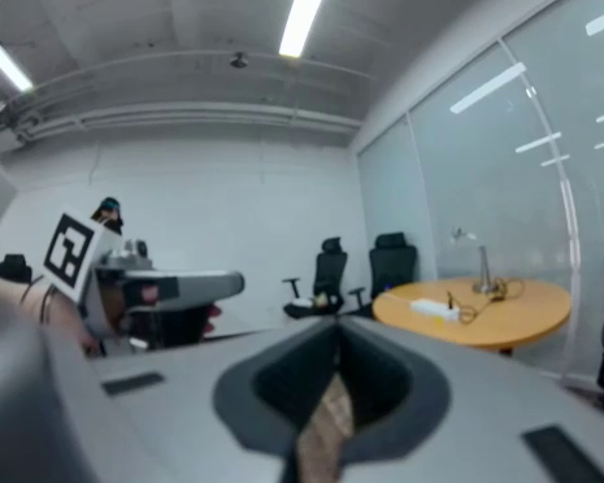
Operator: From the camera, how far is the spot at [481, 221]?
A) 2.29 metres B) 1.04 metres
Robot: B)
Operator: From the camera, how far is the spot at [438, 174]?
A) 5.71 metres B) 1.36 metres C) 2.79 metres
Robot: B)
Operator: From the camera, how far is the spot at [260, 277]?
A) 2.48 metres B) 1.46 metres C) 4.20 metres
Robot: A)
